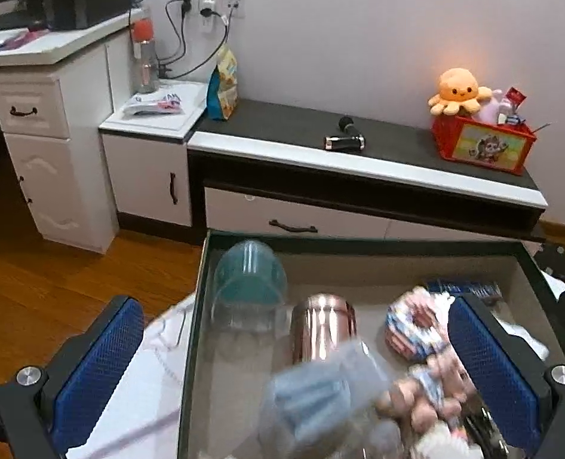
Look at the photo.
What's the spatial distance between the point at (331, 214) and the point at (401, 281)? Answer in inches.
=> It's about 32.7 in.
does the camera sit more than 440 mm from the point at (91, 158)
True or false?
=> true
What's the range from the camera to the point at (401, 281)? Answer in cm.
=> 29.9 cm, roughly.
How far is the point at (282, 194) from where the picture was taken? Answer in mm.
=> Maybe 1097 mm.
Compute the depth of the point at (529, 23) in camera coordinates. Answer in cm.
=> It's about 92.0 cm away.
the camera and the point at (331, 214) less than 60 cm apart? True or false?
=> false
